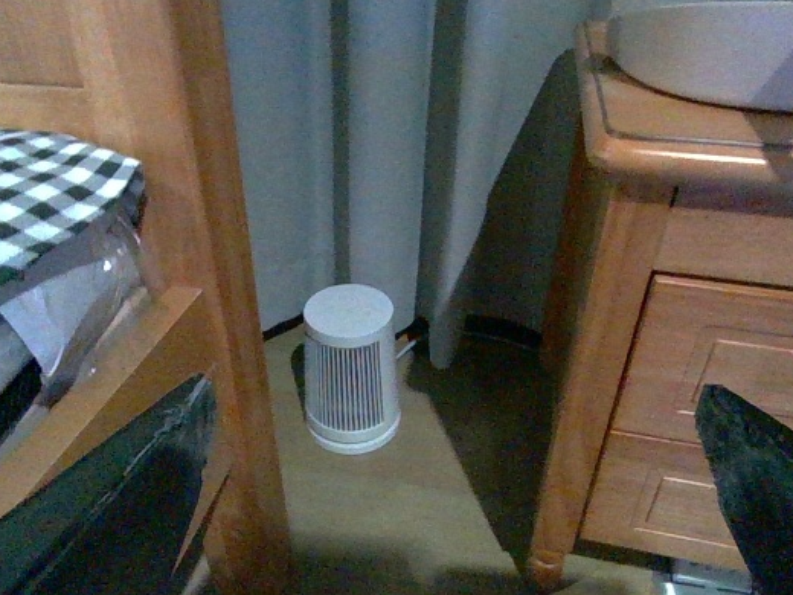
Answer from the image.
- Across, is the small white ribbed canister at pixel (353, 365) bigger than 29 cm?
[A] Yes
[B] No
- [B]
- Work out which of the checked pillow at pixel (5, 205) and the nightstand at pixel (676, 328) is closer to the camera.
[A] the checked pillow
[B] the nightstand
- [A]
- Need depth of the wooden bed post at pixel (211, 250) from the camera.
[A] 39 cm
[B] 27 cm
[C] 19 cm
[D] 55 cm
- [A]
- How far into the scene is the curtain at pixel (372, 99), counting from the camera?
[A] 34 cm
[B] 107 cm
[C] 73 cm
[D] 50 cm
- [C]
